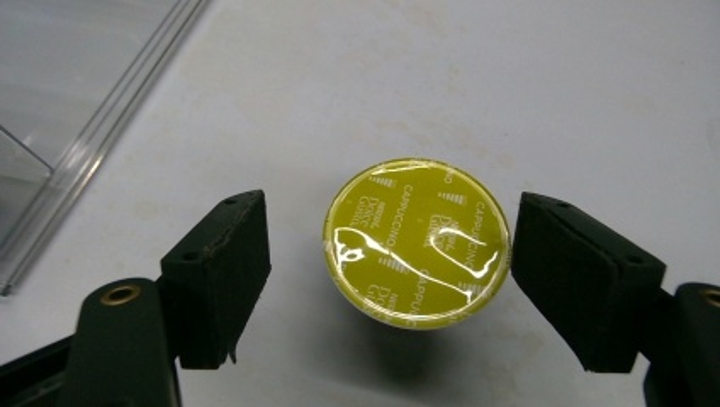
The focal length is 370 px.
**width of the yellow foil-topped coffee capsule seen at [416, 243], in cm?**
4.5 cm.

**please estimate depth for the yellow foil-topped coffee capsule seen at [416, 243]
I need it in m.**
0.101 m.

